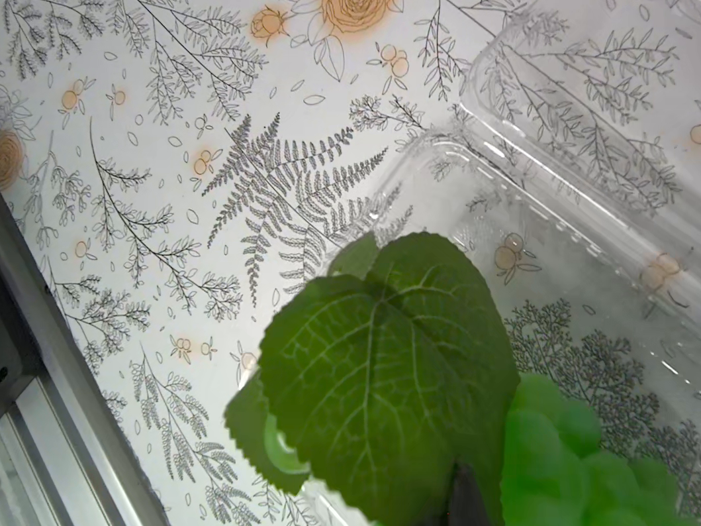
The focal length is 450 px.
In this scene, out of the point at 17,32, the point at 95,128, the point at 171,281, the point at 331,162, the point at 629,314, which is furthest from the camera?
the point at 17,32

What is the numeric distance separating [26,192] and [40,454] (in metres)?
0.150

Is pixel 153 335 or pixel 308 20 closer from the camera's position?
pixel 308 20

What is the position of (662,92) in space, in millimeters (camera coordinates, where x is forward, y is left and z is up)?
(165, -133, 68)

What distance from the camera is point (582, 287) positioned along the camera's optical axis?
175mm

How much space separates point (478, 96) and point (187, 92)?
0.567 feet

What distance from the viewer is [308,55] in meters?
0.245

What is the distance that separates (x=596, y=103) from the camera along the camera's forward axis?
0.579 ft

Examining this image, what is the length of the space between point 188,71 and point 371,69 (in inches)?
4.62

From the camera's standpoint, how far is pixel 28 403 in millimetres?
312

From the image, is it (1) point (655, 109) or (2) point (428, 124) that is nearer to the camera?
(1) point (655, 109)

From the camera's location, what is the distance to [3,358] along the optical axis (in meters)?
0.309

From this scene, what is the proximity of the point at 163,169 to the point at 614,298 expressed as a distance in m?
0.251

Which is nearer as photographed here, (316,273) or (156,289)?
(316,273)

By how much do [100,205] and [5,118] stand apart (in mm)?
109

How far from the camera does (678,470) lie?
155 millimetres

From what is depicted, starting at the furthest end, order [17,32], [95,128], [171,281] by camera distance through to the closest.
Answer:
[17,32], [95,128], [171,281]

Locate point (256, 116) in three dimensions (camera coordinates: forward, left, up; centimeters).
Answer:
(25.6, 4.9, 7.6)

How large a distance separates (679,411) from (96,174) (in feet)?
1.092

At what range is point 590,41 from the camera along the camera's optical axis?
17.9cm

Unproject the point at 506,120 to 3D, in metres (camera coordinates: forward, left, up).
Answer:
(0.194, -0.073, 0.062)

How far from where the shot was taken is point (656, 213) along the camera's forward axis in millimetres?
163

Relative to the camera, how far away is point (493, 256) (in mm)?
192
